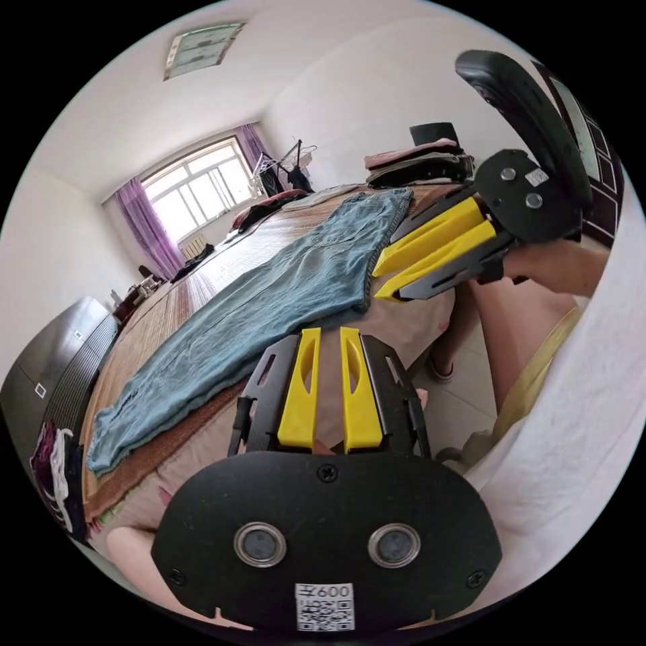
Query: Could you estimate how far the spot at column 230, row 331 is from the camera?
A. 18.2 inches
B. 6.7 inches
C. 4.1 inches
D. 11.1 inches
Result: A
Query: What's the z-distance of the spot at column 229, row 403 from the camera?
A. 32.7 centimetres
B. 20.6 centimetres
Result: A
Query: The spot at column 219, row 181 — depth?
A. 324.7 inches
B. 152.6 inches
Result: B
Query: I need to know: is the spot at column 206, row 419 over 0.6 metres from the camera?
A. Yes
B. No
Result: B
